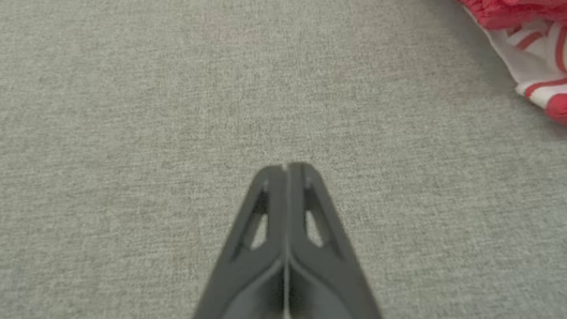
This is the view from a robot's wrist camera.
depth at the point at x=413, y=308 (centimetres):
16
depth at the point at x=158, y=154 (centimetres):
20
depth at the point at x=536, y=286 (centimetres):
16
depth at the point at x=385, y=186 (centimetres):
18
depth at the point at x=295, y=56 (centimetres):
23
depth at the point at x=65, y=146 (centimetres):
21
